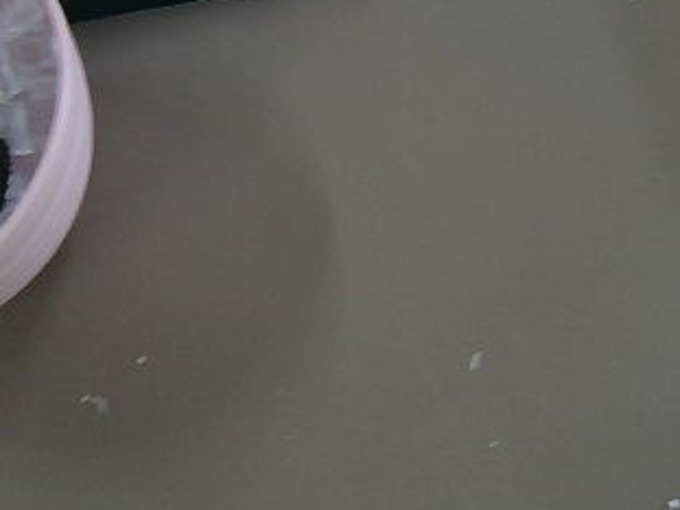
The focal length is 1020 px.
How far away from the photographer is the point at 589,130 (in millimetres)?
461

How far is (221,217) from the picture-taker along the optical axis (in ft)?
1.572

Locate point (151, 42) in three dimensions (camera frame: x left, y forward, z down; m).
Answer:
(0.091, 0.516, -0.104)

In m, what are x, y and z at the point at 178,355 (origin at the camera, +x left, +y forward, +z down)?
(0.071, 0.461, 0.045)

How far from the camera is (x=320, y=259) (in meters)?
0.464

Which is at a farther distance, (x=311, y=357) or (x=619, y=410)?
(x=311, y=357)

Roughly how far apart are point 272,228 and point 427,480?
0.135 m

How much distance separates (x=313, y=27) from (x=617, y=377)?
224 millimetres

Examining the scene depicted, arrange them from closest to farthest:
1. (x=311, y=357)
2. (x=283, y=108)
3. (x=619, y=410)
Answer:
1. (x=619, y=410)
2. (x=311, y=357)
3. (x=283, y=108)

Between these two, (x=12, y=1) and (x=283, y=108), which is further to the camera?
(x=283, y=108)

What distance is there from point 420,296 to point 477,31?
0.135 metres

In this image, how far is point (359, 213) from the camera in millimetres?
468

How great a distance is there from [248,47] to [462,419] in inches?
8.27

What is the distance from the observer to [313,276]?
46.2cm

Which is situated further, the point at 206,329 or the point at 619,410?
the point at 206,329

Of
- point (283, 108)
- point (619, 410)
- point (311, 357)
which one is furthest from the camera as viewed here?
point (283, 108)

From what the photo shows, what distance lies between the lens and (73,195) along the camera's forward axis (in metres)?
0.434

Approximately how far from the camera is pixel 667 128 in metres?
0.455

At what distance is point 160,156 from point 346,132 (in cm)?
8.8

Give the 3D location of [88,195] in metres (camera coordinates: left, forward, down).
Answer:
(0.116, 0.495, -0.027)

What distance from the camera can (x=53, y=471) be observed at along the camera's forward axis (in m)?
0.455

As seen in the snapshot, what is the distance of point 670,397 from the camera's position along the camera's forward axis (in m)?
0.416

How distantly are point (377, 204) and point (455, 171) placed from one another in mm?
39
